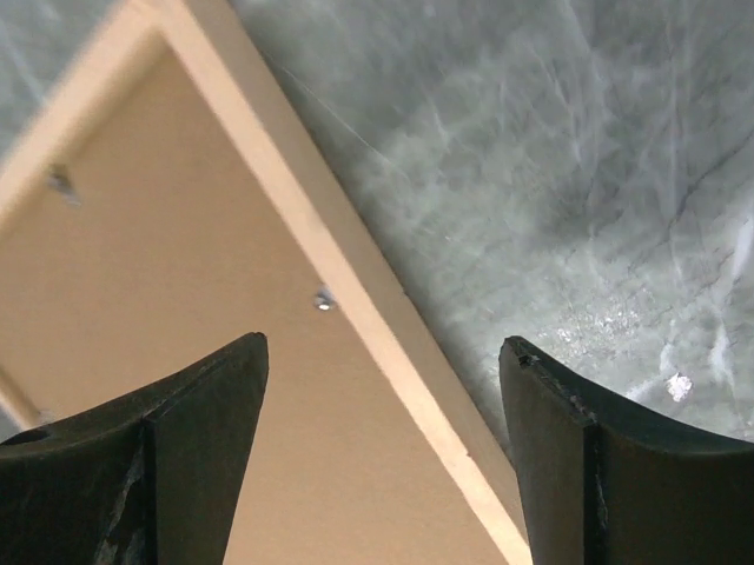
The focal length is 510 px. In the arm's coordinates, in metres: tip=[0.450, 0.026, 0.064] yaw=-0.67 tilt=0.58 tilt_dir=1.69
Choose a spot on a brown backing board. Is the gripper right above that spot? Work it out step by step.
Brown backing board: pixel (190, 265)
Spot straight below the gripper: (445, 274)
Offset right in the image ~ -0.116 m
Offset up in the image ~ -0.013 m
Image right, in the arm's axes = (cos(yaw), sin(yaw)) = (cos(-0.67), sin(-0.67)) = (0.784, -0.621)
Image up, in the arm's axes = (-sin(yaw), cos(yaw)) = (0.621, 0.784)
Move = offset right * image right + offset up * image up = -0.116 * (0.784, -0.621) + (-0.013) * (0.621, 0.784) = (-0.099, 0.062) m
Target = tip + move = (0.450, 0.026) + (-0.099, 0.062) = (0.351, 0.088) m
Length of the move = sqrt((-0.099)**2 + 0.062**2) = 0.117 m
Lined up (within 0.02 m)? 0.117 >= 0.02, so no
